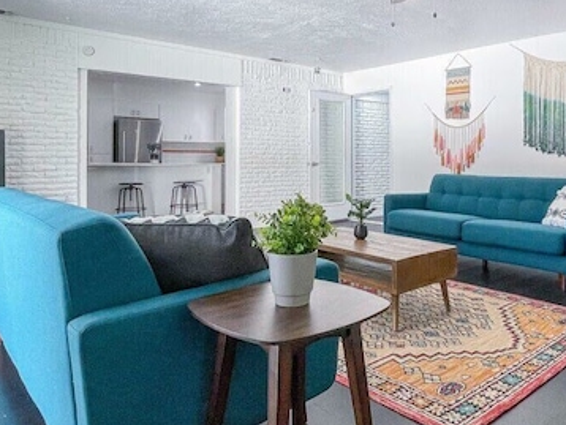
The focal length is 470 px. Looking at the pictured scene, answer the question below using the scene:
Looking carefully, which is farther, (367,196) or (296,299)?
(367,196)

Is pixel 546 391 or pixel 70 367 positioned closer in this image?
pixel 70 367

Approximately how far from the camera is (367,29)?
4954 millimetres

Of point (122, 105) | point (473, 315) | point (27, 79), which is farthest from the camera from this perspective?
point (122, 105)

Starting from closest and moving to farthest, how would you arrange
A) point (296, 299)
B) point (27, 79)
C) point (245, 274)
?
1. point (296, 299)
2. point (245, 274)
3. point (27, 79)

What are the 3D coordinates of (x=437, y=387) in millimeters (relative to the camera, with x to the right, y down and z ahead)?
(728, 808, 2229)

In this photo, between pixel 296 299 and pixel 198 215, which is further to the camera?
pixel 198 215

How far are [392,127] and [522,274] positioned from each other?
346 centimetres

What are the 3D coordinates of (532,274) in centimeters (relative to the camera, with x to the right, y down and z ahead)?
(227, 57, 410)

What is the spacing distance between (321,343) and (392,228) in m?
3.23

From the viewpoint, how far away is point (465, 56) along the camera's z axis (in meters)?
5.78

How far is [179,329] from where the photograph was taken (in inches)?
60.9

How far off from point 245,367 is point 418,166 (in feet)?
18.1

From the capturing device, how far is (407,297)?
3602 mm

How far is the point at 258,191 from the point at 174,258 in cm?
539

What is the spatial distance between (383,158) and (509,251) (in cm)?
386

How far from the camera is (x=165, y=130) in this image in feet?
26.7

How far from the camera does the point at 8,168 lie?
17.5 ft

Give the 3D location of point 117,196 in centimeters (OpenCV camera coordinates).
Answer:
(-248, -30, 784)

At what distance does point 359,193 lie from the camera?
7.81m

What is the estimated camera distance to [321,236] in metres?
1.52

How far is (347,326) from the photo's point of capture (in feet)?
4.22

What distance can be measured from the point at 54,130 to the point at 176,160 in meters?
2.71
